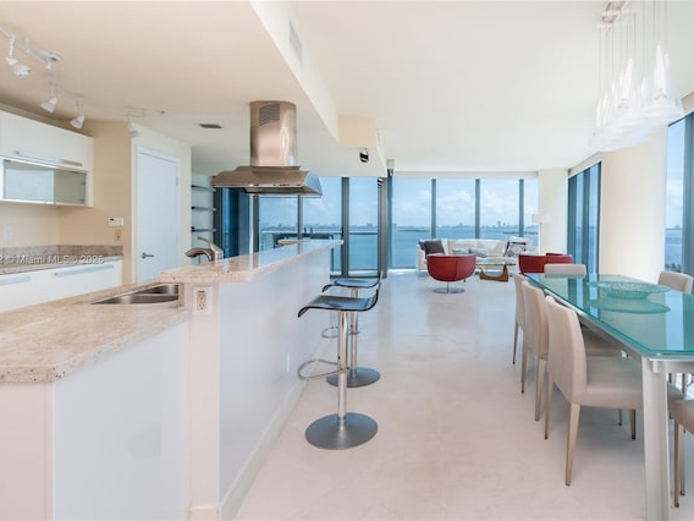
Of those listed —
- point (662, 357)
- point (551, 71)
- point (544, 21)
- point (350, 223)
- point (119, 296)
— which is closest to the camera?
point (662, 357)

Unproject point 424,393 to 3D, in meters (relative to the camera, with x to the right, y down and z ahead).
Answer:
(0.58, 1.00, 3.25)

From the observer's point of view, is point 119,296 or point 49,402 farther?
point 119,296

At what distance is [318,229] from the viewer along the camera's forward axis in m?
10.3

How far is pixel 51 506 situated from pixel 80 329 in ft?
1.71

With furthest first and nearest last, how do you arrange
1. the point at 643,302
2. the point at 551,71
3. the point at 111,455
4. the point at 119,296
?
1. the point at 551,71
2. the point at 643,302
3. the point at 119,296
4. the point at 111,455

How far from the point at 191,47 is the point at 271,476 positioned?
93.2 inches

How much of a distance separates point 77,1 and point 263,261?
1.48 meters

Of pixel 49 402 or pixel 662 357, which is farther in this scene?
pixel 662 357

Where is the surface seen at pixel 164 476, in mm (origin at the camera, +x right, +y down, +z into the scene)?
(-650, 766, 1519)

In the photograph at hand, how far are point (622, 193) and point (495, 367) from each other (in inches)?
178

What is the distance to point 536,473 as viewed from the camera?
2.19m

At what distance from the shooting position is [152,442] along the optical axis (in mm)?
1437

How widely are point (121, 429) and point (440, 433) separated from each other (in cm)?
191

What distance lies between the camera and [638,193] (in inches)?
245

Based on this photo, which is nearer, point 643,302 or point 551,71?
point 643,302

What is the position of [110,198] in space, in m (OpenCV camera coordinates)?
(-2.37, -0.62, 4.27)

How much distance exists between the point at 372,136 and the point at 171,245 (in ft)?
9.37

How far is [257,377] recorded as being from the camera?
2292 millimetres

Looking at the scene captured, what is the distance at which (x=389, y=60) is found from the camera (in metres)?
3.82

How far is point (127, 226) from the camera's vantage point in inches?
169

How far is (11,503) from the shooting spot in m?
0.98

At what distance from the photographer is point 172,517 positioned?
5.23 ft
